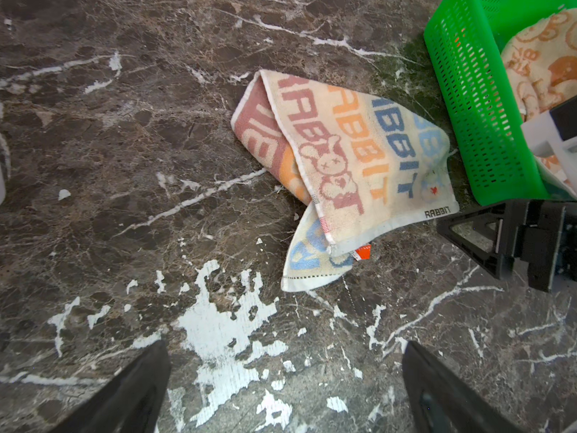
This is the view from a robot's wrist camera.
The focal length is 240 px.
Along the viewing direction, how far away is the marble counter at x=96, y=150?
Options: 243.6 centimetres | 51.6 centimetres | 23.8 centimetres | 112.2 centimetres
23.8 centimetres
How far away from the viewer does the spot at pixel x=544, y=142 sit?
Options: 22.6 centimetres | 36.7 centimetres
22.6 centimetres
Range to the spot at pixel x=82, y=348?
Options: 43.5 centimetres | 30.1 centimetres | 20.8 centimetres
20.8 centimetres
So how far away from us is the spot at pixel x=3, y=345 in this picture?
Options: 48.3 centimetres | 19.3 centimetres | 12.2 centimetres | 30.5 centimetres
19.3 centimetres
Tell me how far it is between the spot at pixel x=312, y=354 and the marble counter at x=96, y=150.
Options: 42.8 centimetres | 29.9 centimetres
29.9 centimetres
